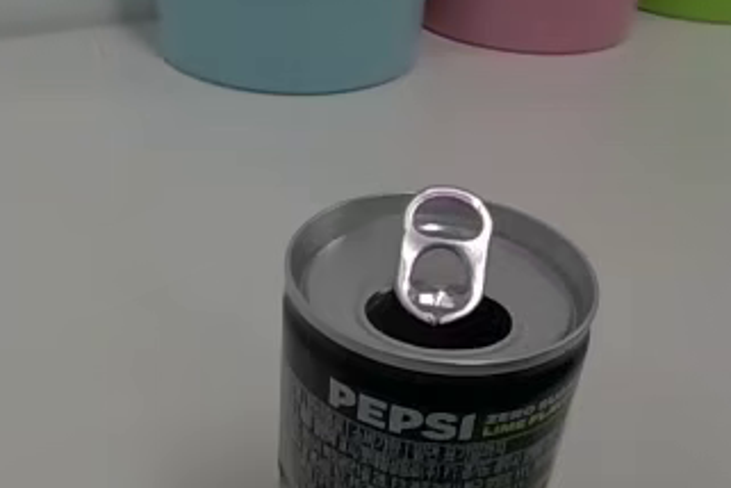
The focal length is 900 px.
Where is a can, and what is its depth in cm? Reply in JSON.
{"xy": [426, 386], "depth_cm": 13.4}
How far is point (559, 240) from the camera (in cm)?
15.8
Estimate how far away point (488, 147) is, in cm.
43.0
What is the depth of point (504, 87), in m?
0.494
